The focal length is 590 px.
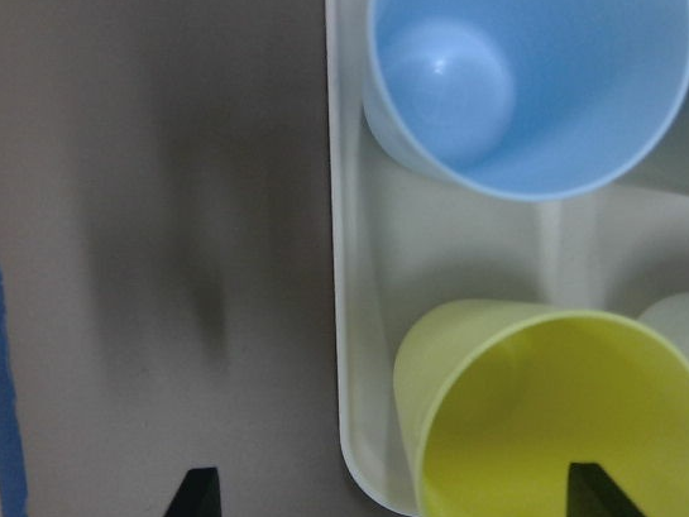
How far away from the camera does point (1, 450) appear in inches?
7.88

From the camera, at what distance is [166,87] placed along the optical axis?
197 mm

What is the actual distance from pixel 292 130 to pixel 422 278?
0.069m

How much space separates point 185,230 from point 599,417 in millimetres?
147

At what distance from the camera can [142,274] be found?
20.1 centimetres

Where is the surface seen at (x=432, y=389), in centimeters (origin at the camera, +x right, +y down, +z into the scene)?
(2.3, 3.4, 15.2)

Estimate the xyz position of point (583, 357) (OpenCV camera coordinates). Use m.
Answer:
(0.075, 0.031, 0.184)

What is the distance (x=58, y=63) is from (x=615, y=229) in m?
0.202

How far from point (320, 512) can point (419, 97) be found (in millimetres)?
154

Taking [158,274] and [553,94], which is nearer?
[553,94]

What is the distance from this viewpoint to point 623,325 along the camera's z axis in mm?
159

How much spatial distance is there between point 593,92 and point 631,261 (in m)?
0.085

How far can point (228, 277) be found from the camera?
205 millimetres

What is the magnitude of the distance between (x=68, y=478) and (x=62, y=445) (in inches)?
0.47

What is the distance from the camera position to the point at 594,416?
181 mm

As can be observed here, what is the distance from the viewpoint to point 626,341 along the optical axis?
16.4 centimetres

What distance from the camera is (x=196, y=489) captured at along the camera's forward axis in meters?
0.126

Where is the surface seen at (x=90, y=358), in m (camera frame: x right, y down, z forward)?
(-0.088, 0.035, 0.202)

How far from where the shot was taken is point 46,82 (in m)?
0.192

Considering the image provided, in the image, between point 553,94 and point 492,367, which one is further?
point 492,367

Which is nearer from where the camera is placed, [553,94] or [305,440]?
[553,94]
